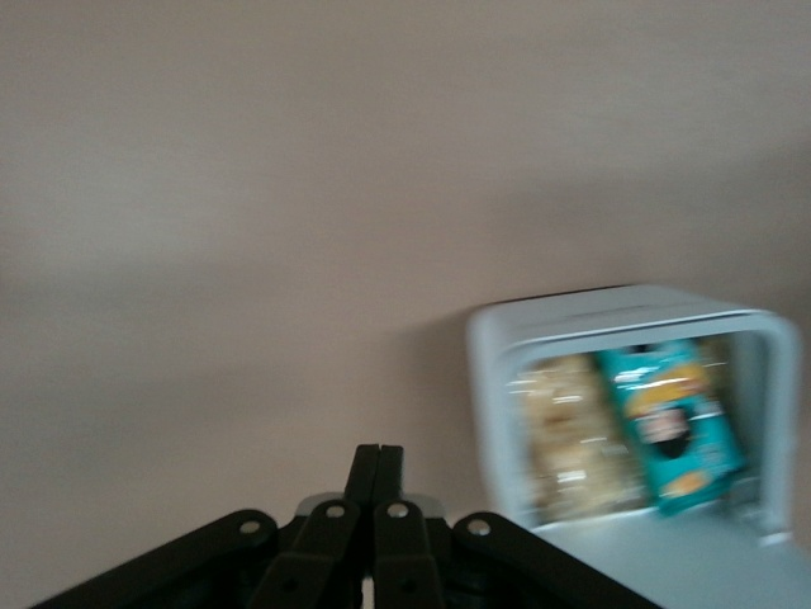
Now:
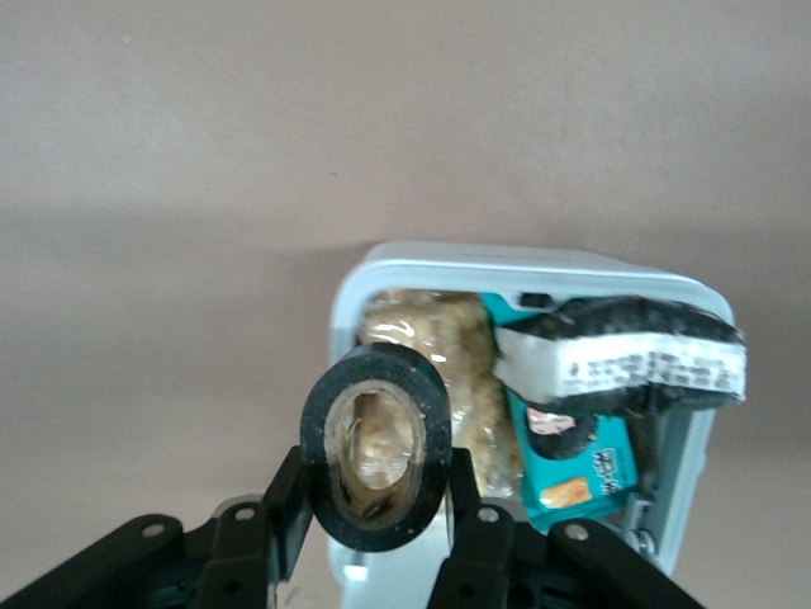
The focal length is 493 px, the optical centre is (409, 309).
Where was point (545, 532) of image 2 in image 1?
[672, 517]
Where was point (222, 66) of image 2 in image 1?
[328, 196]
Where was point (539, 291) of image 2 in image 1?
[645, 342]
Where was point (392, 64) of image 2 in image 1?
[462, 166]
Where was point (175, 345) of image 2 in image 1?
[321, 423]
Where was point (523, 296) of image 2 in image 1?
[633, 347]
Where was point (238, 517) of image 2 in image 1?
on the gripper
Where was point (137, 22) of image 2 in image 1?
[257, 177]
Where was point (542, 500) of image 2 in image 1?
[665, 492]
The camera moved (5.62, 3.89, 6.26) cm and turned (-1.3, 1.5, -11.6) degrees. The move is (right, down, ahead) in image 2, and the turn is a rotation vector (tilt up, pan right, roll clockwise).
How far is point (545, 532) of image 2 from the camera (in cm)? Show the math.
Same point in image 1: (672, 517)
Lens distortion: small
With the camera's turn undone = (672, 517) rotated by (1.3, -1.5, 11.6) degrees = (608, 548)
Shift in x = 608 - 545 = 63 px
Pixels from centre = 608 - 409 = 199 px
Depth = (focal length * move right - pixels from centre * move ahead) / shift = (493 * 5.62 - 199 * 6.26) / 63 = (2770.66 - 1245.74) / 63 = 1524.92 / 63 = 24.2 cm
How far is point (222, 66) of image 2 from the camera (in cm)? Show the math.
Same point in image 1: (328, 196)
Lens distortion: small
With the camera's turn undone = (328, 196) rotated by (1.3, -1.5, 11.6) degrees = (340, 168)
Shift in x = 340 - 222 = 118 px
Pixels from centre = 340 - 409 = -69 px
Depth = (focal length * move right - pixels from centre * move ahead) / shift = (493 * 5.62 - (-69) * 6.26) / 118 = (2770.66 - (-431.94)) / 118 = 3202.6 / 118 = 27.1 cm
